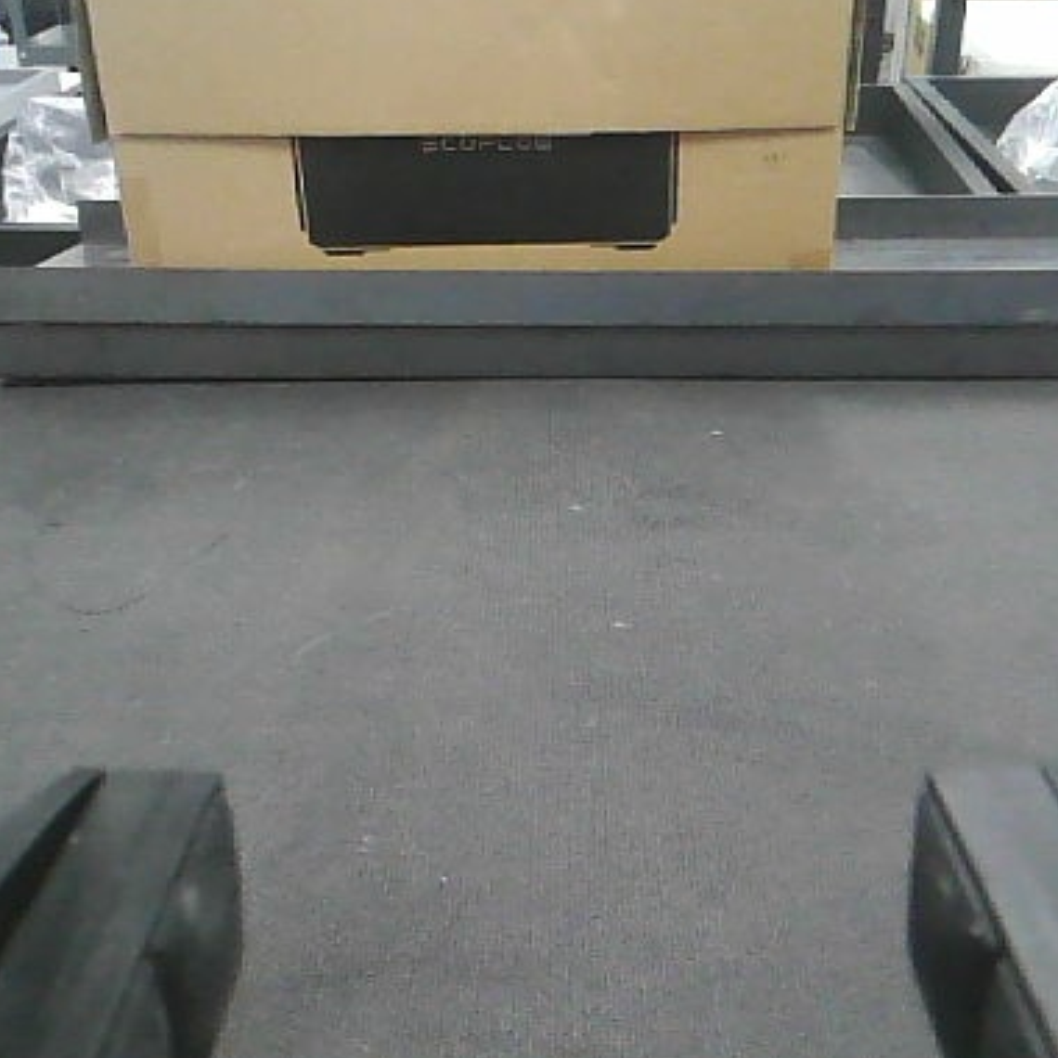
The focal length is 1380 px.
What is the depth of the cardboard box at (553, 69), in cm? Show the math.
True size ≈ 46.8 cm
Opposite edges: (84, 69), (847, 69)
Apparent size = 847 − 84 = 763 px
Depth = focal length × true size / apparent size = 1380 × 46.8 / 763 = 84.6 cm
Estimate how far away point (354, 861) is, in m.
0.532
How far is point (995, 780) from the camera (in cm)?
10.4
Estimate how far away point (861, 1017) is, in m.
0.468
